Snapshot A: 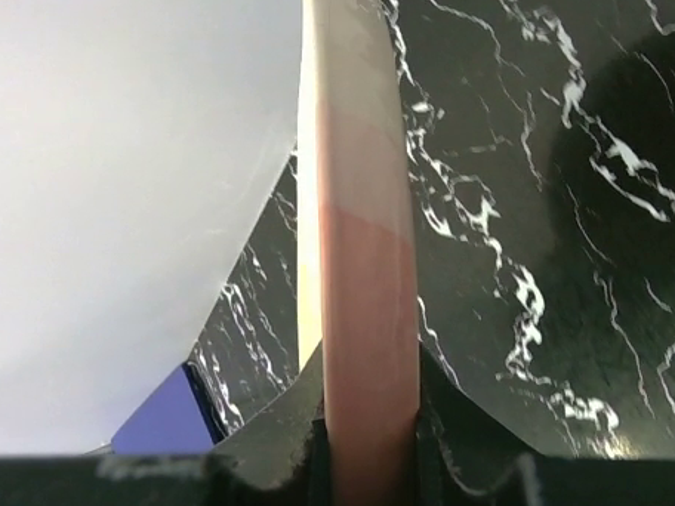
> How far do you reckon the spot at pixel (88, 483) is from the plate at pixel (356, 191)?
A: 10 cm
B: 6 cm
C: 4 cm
B
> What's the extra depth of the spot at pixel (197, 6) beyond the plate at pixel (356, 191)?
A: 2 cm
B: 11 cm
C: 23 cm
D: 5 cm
C
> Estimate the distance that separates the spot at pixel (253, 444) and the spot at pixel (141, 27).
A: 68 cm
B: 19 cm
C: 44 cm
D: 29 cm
D
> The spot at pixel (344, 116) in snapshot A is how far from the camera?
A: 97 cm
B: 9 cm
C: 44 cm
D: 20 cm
B
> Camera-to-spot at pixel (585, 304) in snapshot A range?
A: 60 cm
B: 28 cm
B
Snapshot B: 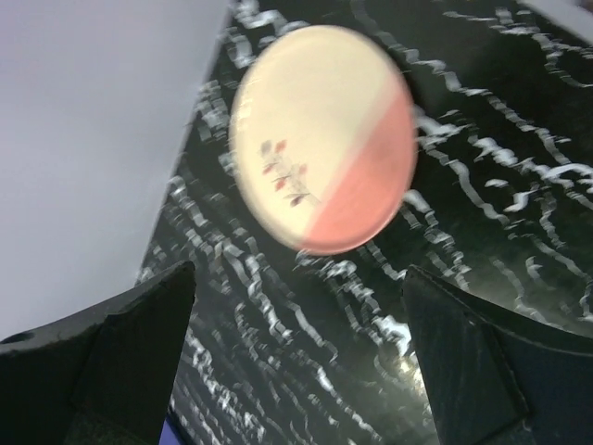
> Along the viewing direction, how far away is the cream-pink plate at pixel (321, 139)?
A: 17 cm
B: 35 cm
B
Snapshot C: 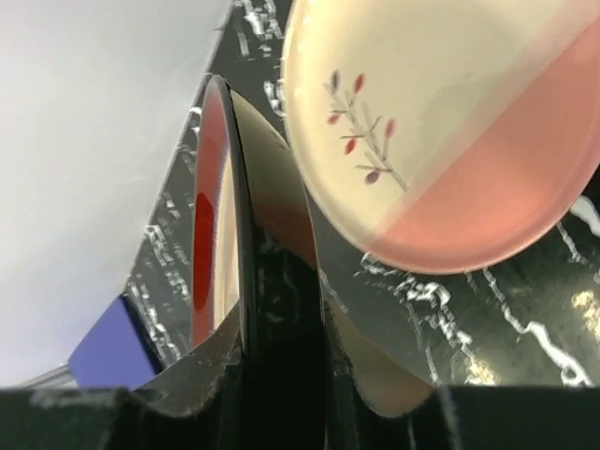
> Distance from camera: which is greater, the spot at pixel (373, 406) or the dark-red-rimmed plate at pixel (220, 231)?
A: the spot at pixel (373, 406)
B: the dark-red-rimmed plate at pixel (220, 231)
B
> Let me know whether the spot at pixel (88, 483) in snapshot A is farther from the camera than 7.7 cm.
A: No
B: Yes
A
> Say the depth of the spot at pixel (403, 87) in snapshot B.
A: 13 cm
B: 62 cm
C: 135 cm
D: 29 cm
D
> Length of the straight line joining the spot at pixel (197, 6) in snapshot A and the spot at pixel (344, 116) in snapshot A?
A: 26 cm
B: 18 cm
A
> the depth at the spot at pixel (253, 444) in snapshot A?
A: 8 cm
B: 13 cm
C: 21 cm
A
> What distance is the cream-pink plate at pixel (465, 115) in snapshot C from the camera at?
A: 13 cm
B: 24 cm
B
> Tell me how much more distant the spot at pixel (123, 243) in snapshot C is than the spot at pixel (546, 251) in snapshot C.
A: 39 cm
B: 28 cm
A
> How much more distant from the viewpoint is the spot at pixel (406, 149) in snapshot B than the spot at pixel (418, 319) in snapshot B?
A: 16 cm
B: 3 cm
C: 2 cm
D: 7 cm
A
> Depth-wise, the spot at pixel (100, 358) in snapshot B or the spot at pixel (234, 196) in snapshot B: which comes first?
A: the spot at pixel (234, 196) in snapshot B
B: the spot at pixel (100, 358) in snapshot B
B
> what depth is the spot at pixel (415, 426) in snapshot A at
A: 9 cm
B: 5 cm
A
